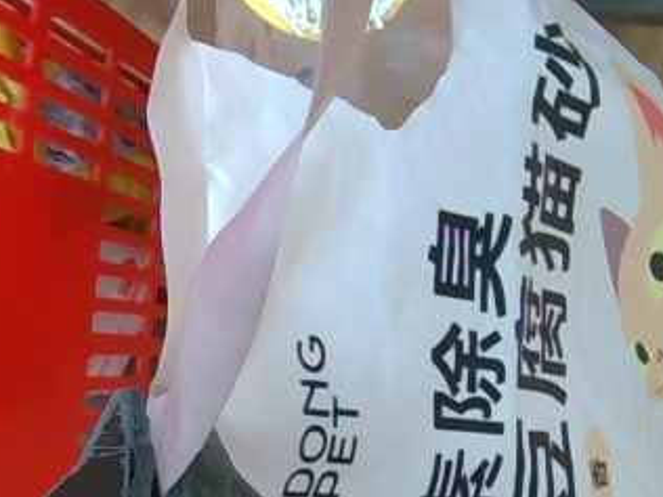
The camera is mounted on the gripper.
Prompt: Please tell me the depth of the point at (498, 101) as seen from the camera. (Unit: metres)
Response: 0.210 metres

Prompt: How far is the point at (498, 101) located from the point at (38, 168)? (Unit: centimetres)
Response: 17.6 centimetres

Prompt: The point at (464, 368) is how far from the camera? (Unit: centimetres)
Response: 19.5 centimetres

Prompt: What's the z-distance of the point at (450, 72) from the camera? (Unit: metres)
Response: 0.198 metres

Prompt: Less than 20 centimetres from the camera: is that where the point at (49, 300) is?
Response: no

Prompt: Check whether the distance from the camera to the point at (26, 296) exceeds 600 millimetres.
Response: no

